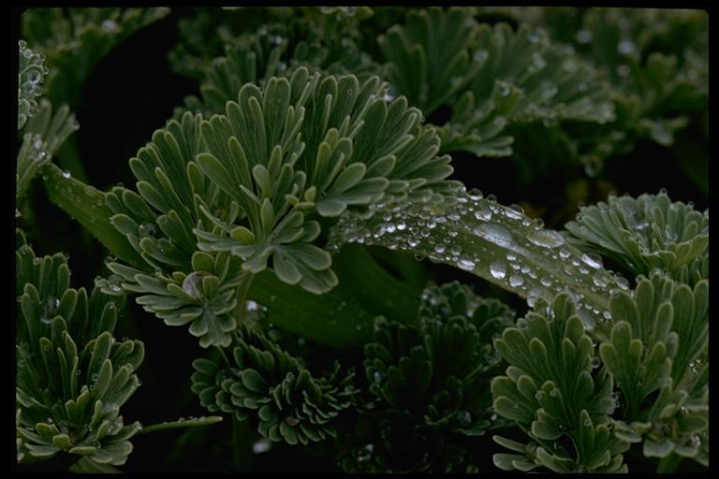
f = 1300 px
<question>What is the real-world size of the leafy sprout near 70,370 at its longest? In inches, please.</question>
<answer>2.0</answer>
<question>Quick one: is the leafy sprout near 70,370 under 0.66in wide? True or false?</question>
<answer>False</answer>
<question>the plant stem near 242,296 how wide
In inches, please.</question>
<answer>0.1</answer>
